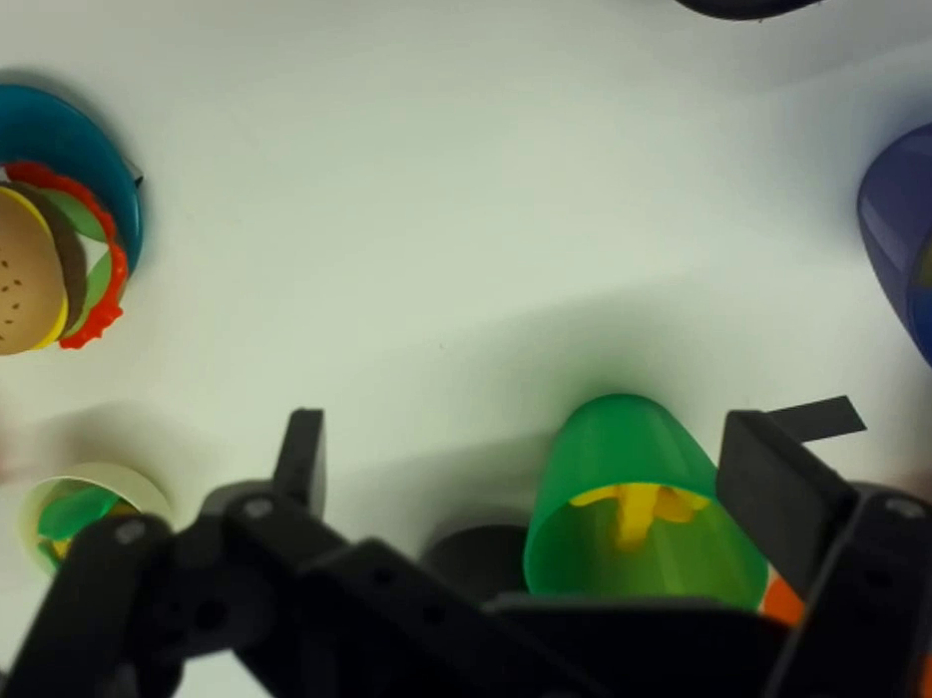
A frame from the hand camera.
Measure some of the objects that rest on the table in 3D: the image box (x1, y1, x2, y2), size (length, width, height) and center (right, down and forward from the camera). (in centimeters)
small white cup: [18, 463, 175, 575], [7.5, 4.9, 3.6], [-18.9, 7.6, 35.3] cm

